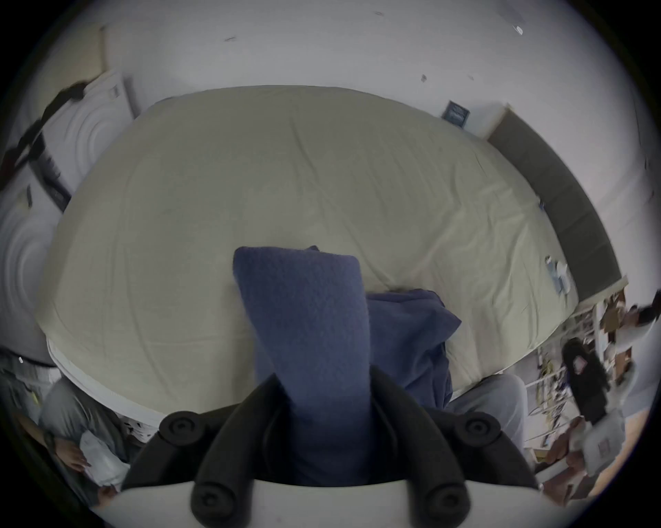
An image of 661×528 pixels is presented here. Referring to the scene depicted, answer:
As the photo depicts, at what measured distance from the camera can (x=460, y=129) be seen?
0.655 metres

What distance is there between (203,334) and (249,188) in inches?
9.63

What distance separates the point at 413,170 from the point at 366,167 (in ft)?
0.396

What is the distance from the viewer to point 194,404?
160 millimetres

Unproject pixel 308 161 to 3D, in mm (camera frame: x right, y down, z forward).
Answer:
(-44, -205, 353)

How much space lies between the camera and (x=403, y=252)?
0.290 meters

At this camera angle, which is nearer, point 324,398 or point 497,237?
point 324,398

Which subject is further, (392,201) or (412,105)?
(412,105)

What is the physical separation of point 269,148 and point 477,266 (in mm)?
488

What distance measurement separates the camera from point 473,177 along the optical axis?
44.1 cm

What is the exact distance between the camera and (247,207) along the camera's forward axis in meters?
0.288

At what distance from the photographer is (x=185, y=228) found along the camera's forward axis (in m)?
0.259

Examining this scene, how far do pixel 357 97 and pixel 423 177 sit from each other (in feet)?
1.776

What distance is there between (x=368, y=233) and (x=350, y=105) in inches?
22.35

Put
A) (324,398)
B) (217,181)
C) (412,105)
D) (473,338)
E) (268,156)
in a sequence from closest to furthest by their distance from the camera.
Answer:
(324,398) < (473,338) < (217,181) < (268,156) < (412,105)

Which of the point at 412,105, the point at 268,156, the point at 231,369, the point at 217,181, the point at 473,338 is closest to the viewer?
the point at 231,369

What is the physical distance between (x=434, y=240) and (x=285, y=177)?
0.943 feet

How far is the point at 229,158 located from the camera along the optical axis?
1.108 ft

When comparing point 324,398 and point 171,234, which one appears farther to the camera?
point 171,234

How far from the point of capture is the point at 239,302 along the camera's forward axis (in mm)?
226

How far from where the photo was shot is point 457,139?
0.561 m

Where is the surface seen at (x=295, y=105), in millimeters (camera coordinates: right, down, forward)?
(-113, -518, 493)

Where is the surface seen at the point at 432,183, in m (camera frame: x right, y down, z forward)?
(0.233, -0.185, 0.383)
